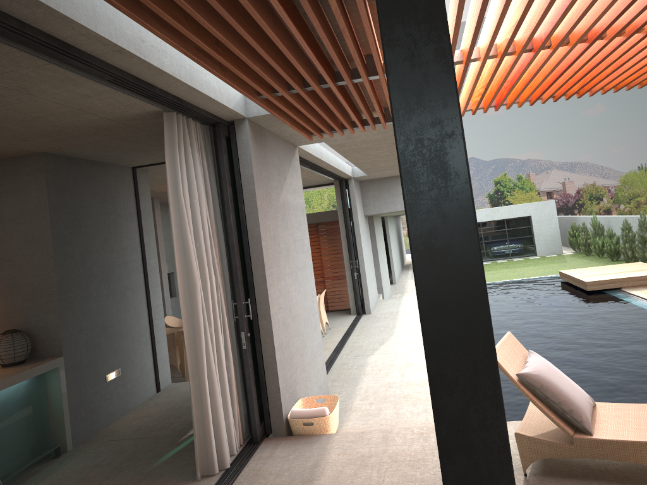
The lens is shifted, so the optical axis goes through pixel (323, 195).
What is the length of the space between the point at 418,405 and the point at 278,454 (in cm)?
222

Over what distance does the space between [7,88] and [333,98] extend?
7.49ft

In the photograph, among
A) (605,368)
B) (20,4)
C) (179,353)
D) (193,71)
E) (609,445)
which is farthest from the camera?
(179,353)

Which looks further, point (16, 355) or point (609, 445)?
point (16, 355)

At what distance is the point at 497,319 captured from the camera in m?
10.6

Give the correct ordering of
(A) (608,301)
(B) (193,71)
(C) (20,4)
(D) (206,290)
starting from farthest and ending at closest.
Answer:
1. (A) (608,301)
2. (D) (206,290)
3. (B) (193,71)
4. (C) (20,4)

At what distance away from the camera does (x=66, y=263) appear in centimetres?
576

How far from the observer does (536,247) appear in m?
28.9

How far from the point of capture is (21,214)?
5.65 m

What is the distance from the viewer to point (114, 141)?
18.4 feet

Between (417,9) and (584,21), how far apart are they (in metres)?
2.68

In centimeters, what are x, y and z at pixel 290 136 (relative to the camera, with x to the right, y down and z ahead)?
(-39, -70, 658)

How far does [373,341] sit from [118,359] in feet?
16.2

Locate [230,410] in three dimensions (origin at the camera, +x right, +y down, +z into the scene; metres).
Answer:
(-0.80, 1.84, 4.77)

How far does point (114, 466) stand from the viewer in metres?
4.87

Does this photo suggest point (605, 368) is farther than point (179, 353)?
No

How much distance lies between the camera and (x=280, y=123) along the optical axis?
576 centimetres

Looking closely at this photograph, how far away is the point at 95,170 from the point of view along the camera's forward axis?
21.4ft

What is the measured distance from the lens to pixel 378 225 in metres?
19.1

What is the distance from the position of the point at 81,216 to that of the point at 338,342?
18.5ft

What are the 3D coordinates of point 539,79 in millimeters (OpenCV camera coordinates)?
(1744, -933, 4499)

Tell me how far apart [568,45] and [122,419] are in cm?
578

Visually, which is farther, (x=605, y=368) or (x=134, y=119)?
(x=605, y=368)
